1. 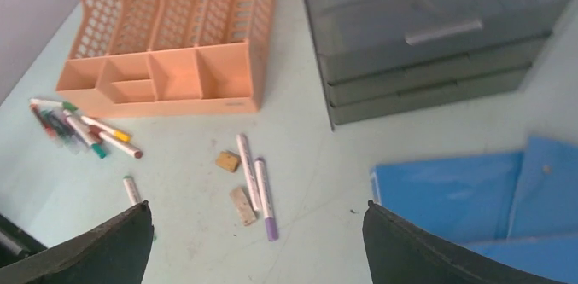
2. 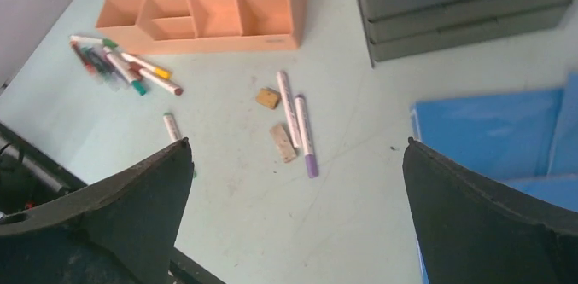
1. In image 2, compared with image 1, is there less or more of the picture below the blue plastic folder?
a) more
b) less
a
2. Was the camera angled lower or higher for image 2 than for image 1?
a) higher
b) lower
b
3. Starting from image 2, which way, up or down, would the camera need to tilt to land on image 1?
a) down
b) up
b
